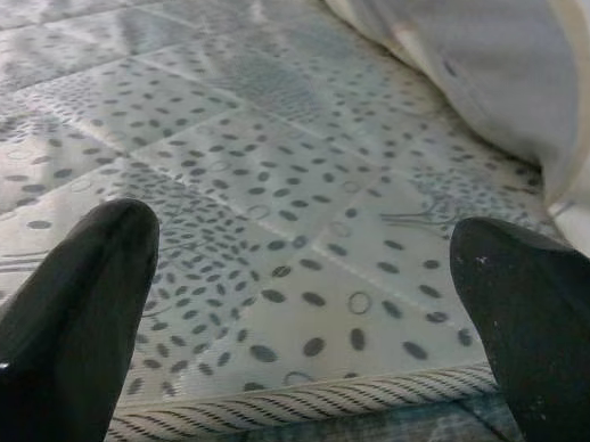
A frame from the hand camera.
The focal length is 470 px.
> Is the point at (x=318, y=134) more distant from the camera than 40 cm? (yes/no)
no
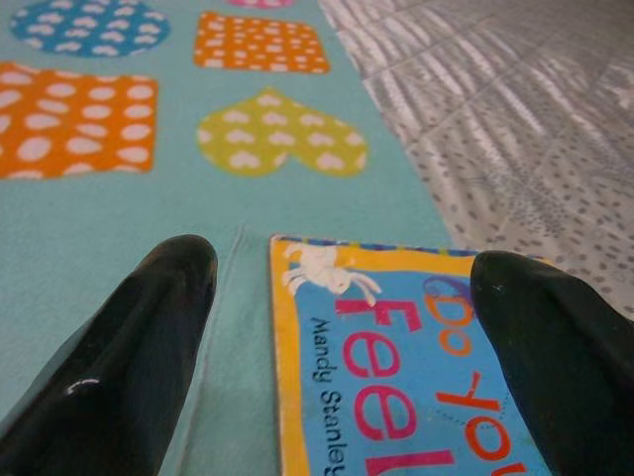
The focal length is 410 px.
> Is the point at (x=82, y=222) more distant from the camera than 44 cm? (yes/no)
no
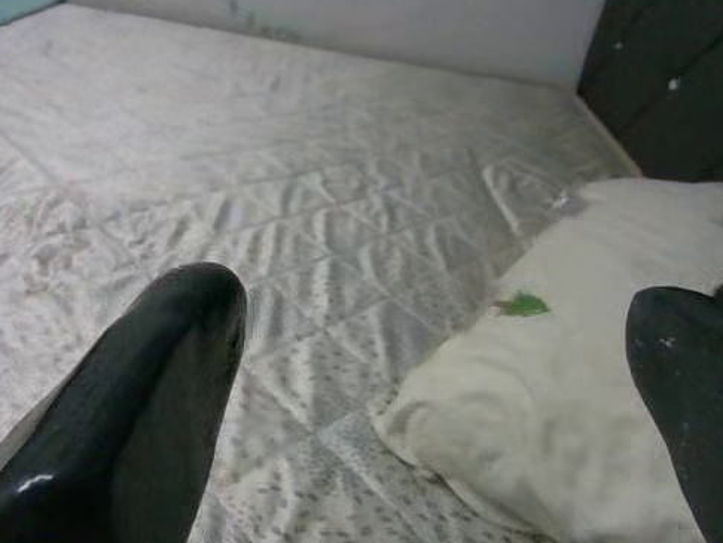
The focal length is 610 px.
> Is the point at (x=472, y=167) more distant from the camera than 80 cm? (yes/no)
yes
